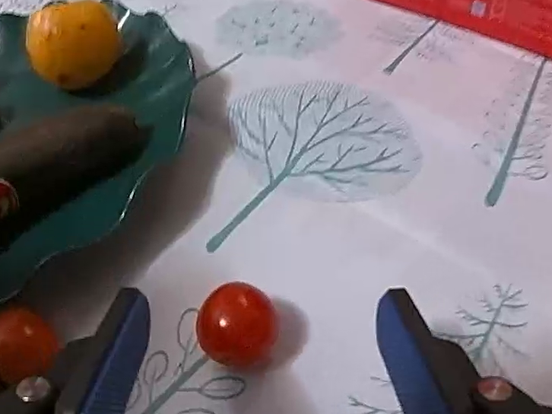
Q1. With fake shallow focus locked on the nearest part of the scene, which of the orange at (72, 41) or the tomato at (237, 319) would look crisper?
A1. the tomato

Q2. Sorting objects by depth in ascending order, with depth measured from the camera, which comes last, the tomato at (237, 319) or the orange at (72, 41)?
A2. the orange

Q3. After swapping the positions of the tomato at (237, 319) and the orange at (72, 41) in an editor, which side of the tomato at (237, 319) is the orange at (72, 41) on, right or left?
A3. right

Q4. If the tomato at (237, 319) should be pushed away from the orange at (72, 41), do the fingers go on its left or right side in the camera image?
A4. left

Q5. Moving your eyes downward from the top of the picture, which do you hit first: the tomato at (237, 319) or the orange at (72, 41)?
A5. the orange

